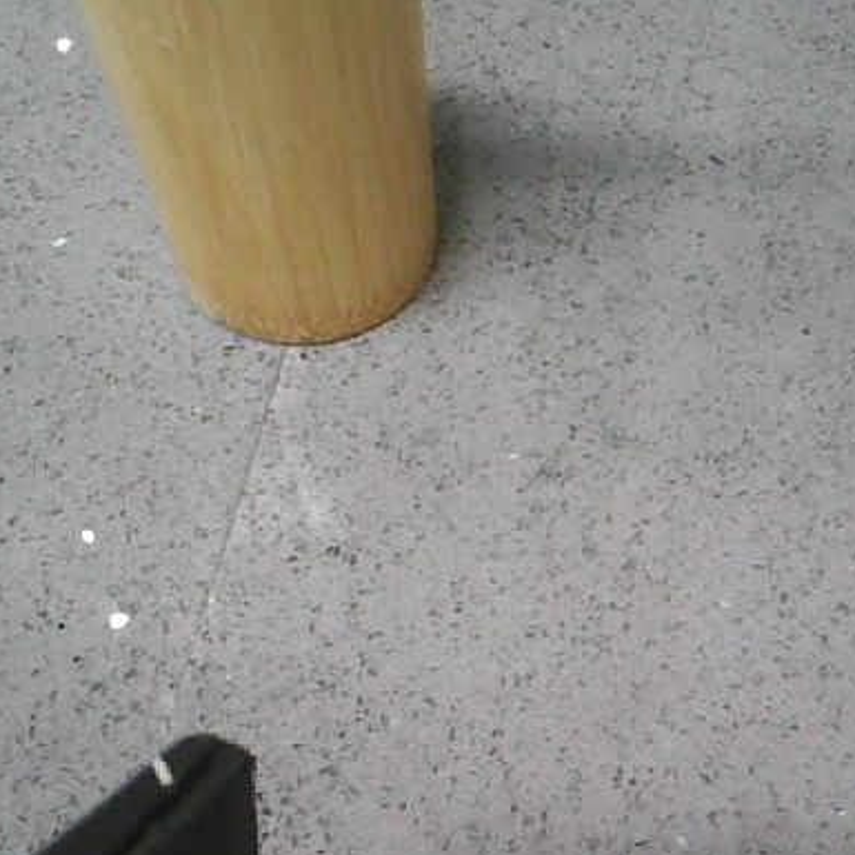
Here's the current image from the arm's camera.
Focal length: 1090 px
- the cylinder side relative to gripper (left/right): left
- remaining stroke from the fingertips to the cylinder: 171 mm
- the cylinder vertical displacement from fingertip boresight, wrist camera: up 67 mm
